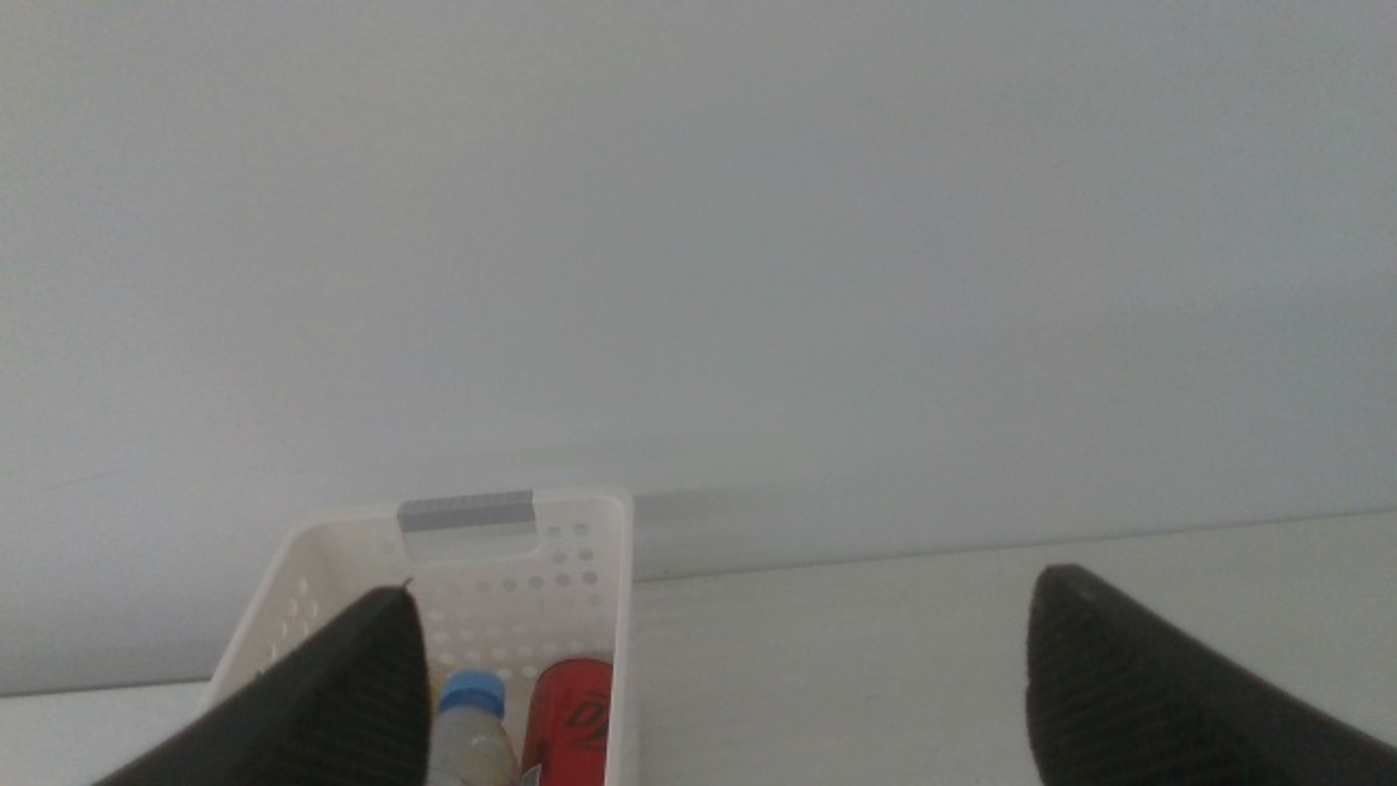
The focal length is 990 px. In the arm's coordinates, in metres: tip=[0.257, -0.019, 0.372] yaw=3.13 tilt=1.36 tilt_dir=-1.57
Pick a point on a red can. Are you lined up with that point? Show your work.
Red can: pixel (572, 717)
Spot straight below the gripper: below the picture
Error right in the picture: about -0.084 m
Error up in the picture: about 0.245 m
Picture right, in the arm's axes = (cos(yaw), sin(yaw)) = (cos(3.13), sin(3.13)) = (-1.000, 0.012)
Picture up, in the arm's axes = (-sin(yaw), cos(yaw)) = (-0.012, -1.000)
Move = error right * picture right + error up * picture up = -0.084 * (-1.000, 0.012) + 0.245 * (-0.012, -1.000) = (0.081, -0.246) m
Goal = tip + move = (0.257, -0.019) + (0.081, -0.246) = (0.338, -0.265) m
Length of the move = sqrt(0.081^2 + (-0.246)^2) = 0.259 m
Lined up (within 0.02 m)? 0.259 >= 0.02, so no
